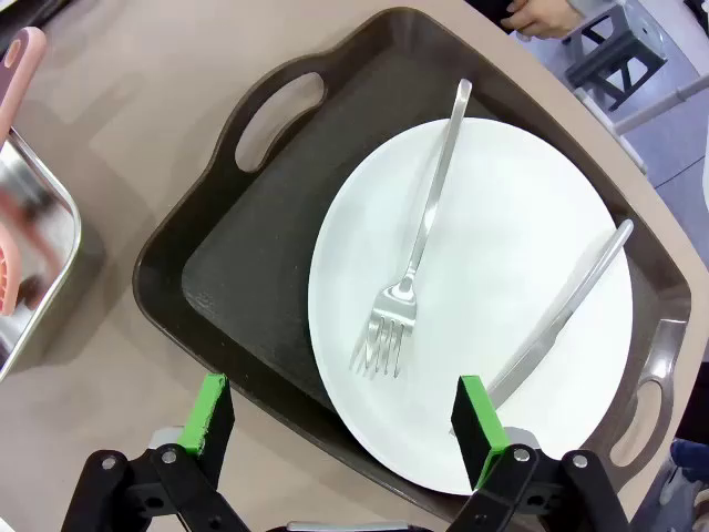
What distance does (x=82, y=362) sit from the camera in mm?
209

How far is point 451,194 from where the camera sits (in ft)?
0.831

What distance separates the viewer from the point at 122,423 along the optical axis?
210 millimetres

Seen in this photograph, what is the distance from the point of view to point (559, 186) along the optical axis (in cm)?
27.1

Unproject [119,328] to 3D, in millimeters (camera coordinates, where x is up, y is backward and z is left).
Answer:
(-34, -217, 147)

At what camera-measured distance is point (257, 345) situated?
0.747 ft

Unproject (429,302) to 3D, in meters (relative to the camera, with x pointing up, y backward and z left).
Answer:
(-0.018, -0.245, -0.045)

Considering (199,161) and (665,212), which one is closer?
(199,161)

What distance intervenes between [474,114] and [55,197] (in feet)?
1.021

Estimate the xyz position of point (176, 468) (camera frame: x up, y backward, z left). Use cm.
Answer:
(-4.8, -8.3, 4.4)

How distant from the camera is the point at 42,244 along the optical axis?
20.9 cm

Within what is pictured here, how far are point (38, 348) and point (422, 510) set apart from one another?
273 millimetres

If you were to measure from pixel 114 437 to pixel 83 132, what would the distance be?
0.208 meters

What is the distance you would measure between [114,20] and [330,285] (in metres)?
0.281

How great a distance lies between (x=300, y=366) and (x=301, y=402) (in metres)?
0.022

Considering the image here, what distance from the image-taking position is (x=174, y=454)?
88 millimetres

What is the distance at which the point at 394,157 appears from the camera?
0.793 ft

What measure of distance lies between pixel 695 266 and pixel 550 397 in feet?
0.893

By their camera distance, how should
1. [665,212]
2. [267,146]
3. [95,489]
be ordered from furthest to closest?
[665,212]
[267,146]
[95,489]

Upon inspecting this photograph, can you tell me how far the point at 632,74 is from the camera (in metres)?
1.306

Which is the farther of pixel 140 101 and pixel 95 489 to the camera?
pixel 140 101

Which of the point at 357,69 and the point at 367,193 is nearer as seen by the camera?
the point at 367,193

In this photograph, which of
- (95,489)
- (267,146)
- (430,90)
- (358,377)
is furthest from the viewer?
(430,90)
